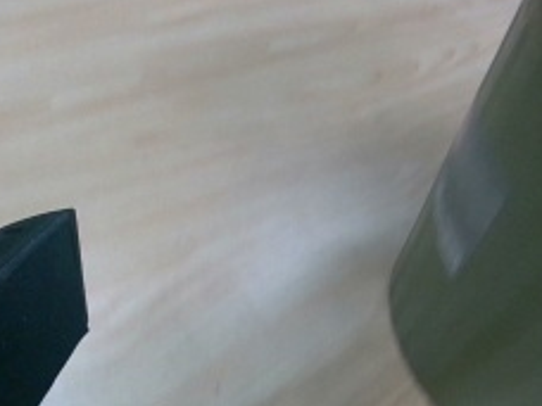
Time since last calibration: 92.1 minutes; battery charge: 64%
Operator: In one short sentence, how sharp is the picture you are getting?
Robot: The picture is soft and rather blurry, with little fine detail.
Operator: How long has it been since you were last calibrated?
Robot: It has been 92.1 minutes since the last calibration.
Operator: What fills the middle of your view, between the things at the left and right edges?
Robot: A pale wood-grained surface
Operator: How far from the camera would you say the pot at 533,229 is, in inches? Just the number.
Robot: 6.6
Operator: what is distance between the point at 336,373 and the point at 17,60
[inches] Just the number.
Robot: 10.8
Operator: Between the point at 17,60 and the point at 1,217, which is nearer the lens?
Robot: point at 1,217
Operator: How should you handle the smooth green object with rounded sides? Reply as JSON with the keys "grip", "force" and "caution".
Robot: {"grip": "close the jaws on opposite sides of its curved body", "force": "gentle at first, then just firm enough to stop slipping", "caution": "its surface looks smooth, so lift slowly and keep it steady"}
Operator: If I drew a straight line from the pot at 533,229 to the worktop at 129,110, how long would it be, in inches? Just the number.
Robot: 9.6
